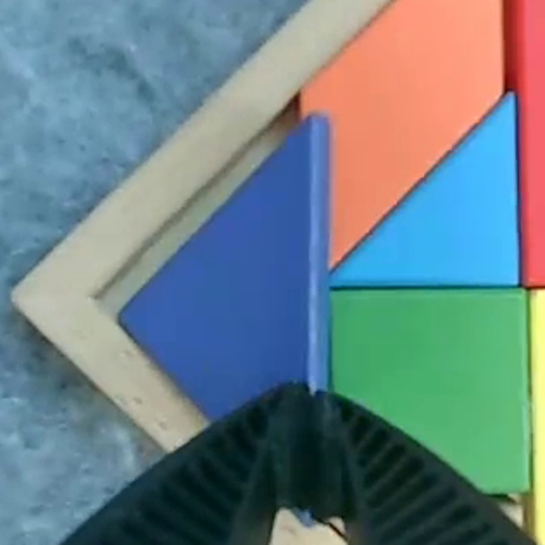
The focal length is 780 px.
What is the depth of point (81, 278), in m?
0.13
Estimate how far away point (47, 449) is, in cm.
13.4
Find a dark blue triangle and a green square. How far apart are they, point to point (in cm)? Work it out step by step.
Dark blue triangle: pixel (231, 319), depth: about 12.2 cm
Green square: pixel (435, 359), depth: about 13.2 cm
Difference across the image: about 3.4 cm
Depth difference = 13.2 - 12.2 = 1.0 cm
Distance = sqrt(difference across the image^2 + depth difference^2) = sqrt(3.4^2 + 1.0^2) = 3.5 cm
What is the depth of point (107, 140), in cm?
13.7
